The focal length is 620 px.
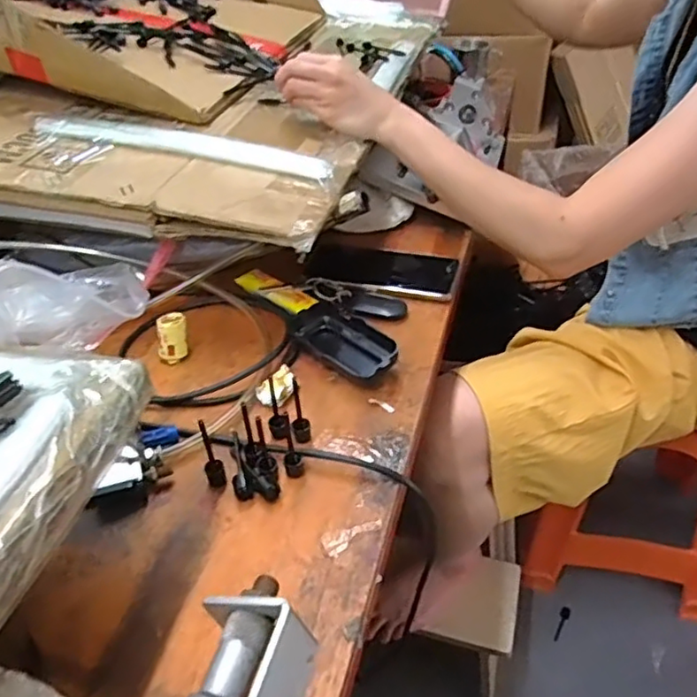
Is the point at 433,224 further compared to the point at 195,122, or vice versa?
the point at 433,224

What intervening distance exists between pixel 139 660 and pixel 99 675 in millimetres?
23

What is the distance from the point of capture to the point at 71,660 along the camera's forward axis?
0.367 meters

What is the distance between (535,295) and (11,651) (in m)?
0.766

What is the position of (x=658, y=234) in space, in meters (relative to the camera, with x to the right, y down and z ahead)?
(0.346, -0.127, 0.690)

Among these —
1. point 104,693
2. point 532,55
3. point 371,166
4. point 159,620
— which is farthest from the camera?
point 532,55

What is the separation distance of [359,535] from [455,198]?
14.51 inches

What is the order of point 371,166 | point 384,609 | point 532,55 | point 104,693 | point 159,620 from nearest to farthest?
point 104,693 → point 159,620 → point 371,166 → point 384,609 → point 532,55

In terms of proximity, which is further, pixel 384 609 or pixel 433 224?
pixel 384 609

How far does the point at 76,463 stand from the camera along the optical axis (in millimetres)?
306

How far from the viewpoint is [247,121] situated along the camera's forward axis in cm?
69.1

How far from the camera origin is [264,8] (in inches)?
36.88

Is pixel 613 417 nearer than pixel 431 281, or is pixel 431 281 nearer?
pixel 613 417

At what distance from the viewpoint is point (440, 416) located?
635 mm

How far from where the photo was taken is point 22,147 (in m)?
0.639

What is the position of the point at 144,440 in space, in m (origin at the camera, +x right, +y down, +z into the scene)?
(-0.156, 0.071, 0.473)

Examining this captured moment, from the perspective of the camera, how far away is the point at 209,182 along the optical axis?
1.927ft

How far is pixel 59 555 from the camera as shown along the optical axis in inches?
16.80

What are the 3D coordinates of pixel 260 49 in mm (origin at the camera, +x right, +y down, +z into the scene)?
(-117, -398, 823)

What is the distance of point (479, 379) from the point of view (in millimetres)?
648

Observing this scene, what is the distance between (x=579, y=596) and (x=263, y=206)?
0.914 m

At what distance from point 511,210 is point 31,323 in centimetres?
46.3

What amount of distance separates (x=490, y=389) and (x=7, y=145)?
1.835ft
